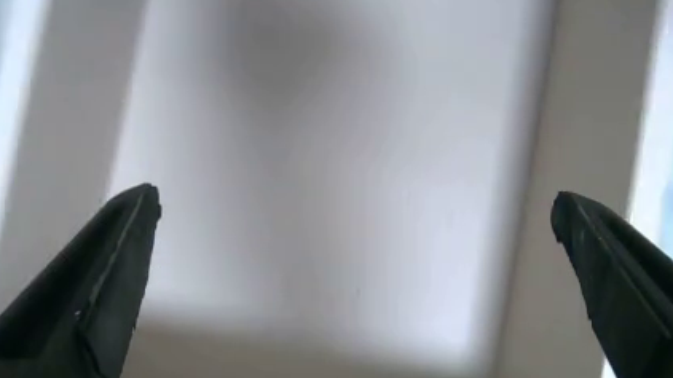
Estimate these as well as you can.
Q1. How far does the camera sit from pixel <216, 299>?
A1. 40.0 cm

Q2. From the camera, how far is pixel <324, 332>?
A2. 40.3 cm

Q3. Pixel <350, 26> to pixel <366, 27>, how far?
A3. 1.4 cm

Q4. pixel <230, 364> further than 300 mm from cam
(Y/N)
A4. Y

